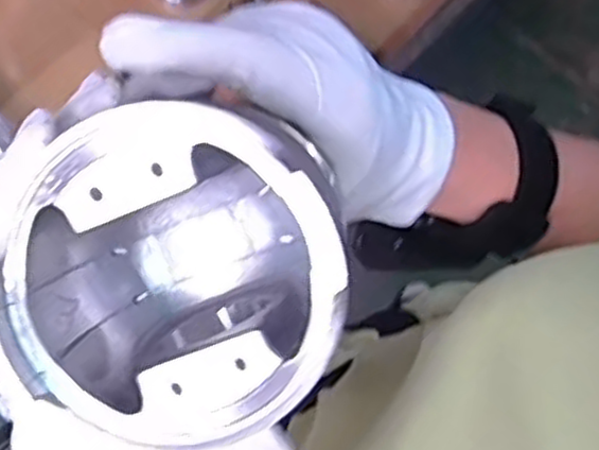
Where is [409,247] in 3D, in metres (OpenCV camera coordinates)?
(0.054, 0.011, 0.395)

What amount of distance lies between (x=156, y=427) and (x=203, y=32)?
129 millimetres

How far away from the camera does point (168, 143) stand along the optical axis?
0.211 m

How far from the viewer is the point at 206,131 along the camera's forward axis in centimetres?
20.9

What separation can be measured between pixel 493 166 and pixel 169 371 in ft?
0.645

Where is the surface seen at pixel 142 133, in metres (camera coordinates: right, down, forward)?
(-0.043, -0.025, 0.210)

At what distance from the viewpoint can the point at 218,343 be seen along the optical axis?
0.220 metres

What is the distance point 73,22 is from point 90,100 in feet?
2.942

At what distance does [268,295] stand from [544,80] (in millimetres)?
1516

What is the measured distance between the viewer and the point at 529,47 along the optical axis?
161.9cm

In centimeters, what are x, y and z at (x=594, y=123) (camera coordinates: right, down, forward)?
(60.3, -21.0, 166.5)

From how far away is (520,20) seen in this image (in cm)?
160.8

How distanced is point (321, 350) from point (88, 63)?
3.010ft

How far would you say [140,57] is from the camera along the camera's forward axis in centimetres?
25.5

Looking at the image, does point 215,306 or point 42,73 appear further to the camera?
point 42,73

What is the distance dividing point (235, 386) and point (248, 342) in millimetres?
13

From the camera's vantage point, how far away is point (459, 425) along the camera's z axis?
0.253 m

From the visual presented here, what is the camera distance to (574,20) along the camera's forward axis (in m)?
1.628

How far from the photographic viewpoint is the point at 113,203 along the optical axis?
0.215 meters
